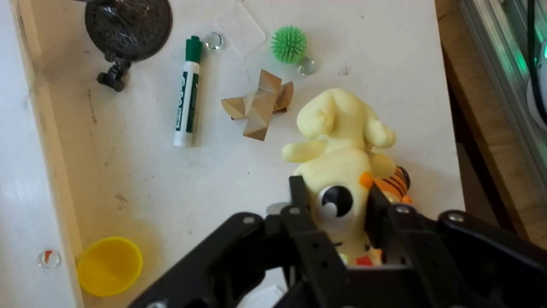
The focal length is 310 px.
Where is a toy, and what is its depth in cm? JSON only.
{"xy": [289, 41], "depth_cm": 32.5}
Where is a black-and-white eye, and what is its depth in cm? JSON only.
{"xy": [335, 199], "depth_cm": 14.4}
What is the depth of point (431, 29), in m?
0.350
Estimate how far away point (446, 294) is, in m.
0.075
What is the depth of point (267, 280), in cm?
36.3
